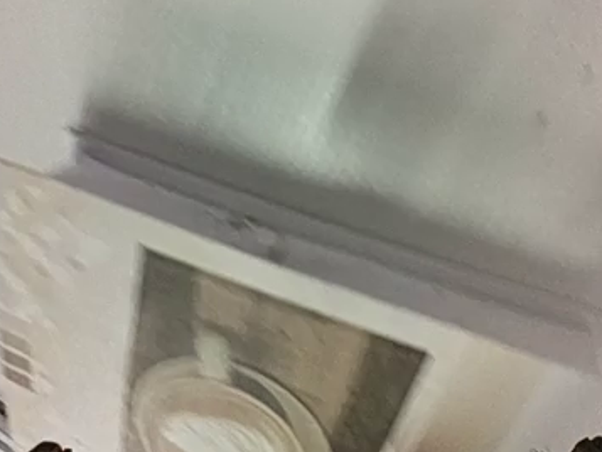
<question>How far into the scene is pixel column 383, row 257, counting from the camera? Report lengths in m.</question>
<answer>about 0.20 m</answer>
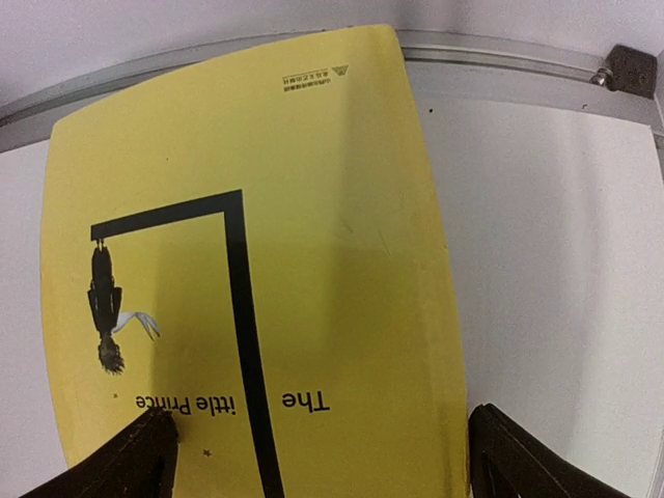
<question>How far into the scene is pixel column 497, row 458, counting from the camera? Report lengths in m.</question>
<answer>about 0.08 m</answer>
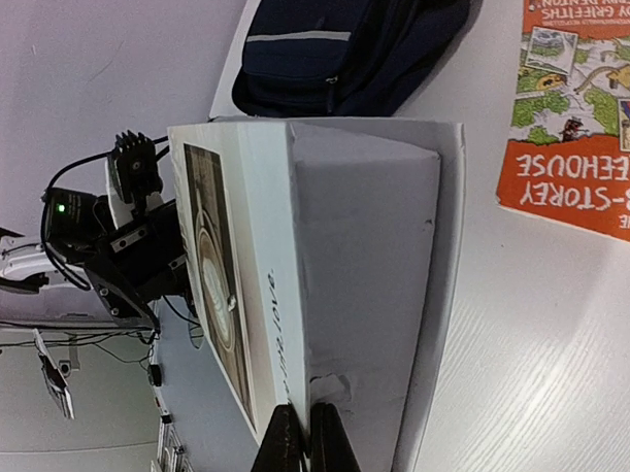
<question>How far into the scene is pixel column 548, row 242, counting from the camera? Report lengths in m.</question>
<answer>about 0.24 m</answer>
